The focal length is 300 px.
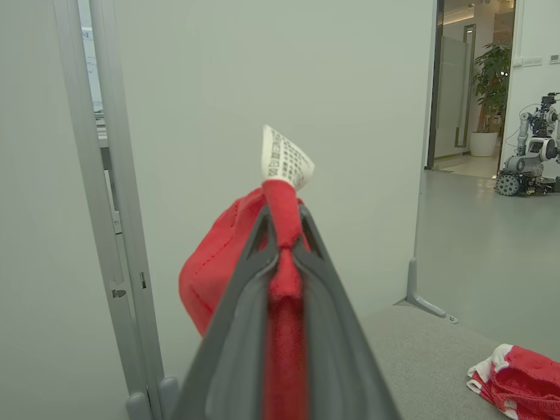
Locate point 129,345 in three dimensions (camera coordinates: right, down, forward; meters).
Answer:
(-0.301, 0.271, 0.598)

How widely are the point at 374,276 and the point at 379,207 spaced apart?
0.241 m

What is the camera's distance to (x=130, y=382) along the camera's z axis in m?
0.617

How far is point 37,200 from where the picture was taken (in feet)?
1.512

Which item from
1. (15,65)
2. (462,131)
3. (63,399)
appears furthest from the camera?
(462,131)

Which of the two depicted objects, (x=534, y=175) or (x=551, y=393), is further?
(x=534, y=175)

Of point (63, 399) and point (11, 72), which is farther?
point (63, 399)

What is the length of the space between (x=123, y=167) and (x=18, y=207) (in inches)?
6.55

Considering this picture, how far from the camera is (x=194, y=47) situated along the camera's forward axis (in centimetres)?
53.1

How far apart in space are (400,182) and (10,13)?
1.010m

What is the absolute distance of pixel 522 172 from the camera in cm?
325.7

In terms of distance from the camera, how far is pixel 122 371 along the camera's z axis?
0.600m

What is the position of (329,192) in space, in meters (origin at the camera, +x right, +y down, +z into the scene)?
(0.137, -0.048, 0.826)

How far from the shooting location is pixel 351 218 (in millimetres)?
900

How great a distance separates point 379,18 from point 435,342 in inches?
31.08

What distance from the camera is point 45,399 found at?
52.6cm

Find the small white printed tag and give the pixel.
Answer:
(284, 157)

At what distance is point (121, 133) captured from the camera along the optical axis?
499 mm
